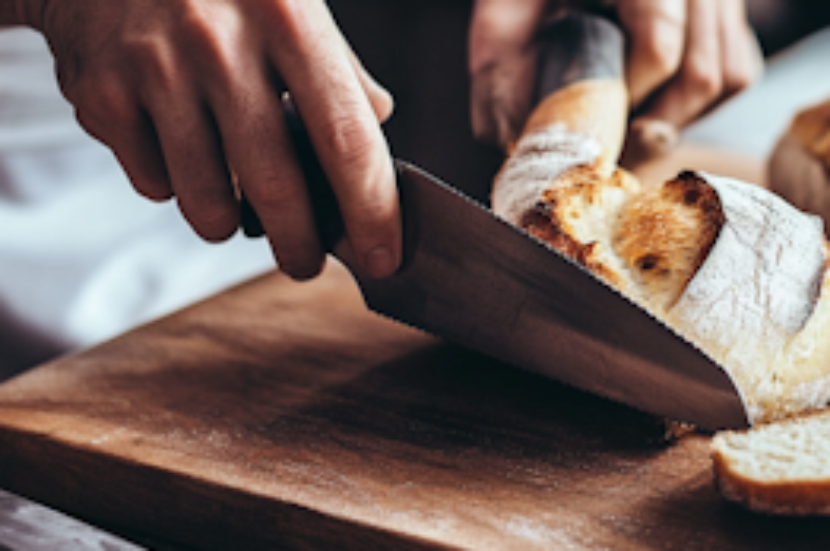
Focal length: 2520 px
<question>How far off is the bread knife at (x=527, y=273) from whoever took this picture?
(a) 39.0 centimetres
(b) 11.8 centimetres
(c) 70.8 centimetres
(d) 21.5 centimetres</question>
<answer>c</answer>
